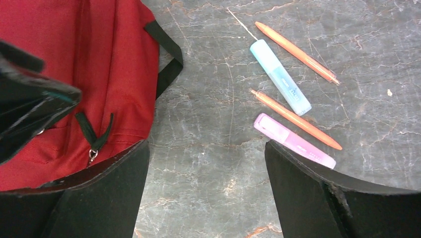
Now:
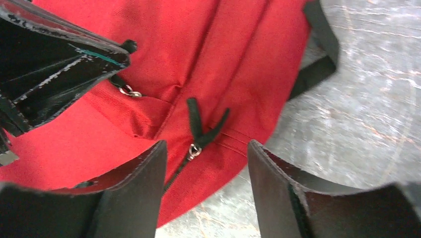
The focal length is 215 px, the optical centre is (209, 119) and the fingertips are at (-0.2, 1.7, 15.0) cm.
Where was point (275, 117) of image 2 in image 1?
[149, 109]
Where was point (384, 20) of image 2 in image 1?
[201, 28]
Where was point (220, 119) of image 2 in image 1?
[108, 124]
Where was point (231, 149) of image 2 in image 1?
[124, 143]
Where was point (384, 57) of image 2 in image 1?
[208, 52]
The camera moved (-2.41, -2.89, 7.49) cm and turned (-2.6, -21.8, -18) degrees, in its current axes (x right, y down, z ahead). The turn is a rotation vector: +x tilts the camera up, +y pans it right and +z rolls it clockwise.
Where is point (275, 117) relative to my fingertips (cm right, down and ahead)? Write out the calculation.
In image 1: (149, 109)
Lens distortion: small
With the camera's turn undone = (149, 109) rotated by (2.6, 21.8, 18) degrees = (238, 95)
Disparity in x = 238 - 275 = -37 px
Pixels from centre = 238 - 209 = 29 px
Depth = (focal length × move right - pixels from centre × move ahead) / disparity = (215 × (-2.41) - 29 × 7.49) / (-37) = (-518.15 - 217.21) / (-37) = -735.36 / (-37) = 19.9 cm
Right of the camera = (x - centre x) × depth / focal length = (275 - 209) × 19.9 / 215 = 6.1 cm
Down from the camera = (y - centre y) × depth / focal length = (117 - 119) × 19.9 / 215 = -0.2 cm
Offset = (right, down, depth) - fingertips = (6.1, -0.2, 19.9) - (-0.2, 1.7, 15.0) = (6.3, -1.9, 4.9) cm
Between the fingers? no
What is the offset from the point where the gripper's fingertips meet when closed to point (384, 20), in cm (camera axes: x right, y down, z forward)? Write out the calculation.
In image 1: (201, 28)
Lens distortion: small
With the camera's turn undone = (201, 28) rotated by (2.6, 21.8, 18) degrees = (320, 24)
Disparity in x = 320 - 384 = -64 px
Pixels from centre = 320 - 209 = 111 px
Depth = (focal length × move right - pixels from centre × move ahead) / disparity = (215 × (-2.41) - 111 × 7.49) / (-64) = (-518.15 - 831.39) / (-64) = -1349.54 / (-64) = 21.1 cm
Right of the camera ≈ 17.4 cm
Down from the camera ≈ -9.9 cm
Offset = (right, down, depth) - fingertips = (17.4, -9.9, 21.1) - (-0.2, 1.7, 15.0) = (17.6, -11.6, 6.1) cm
Between the fingers? no
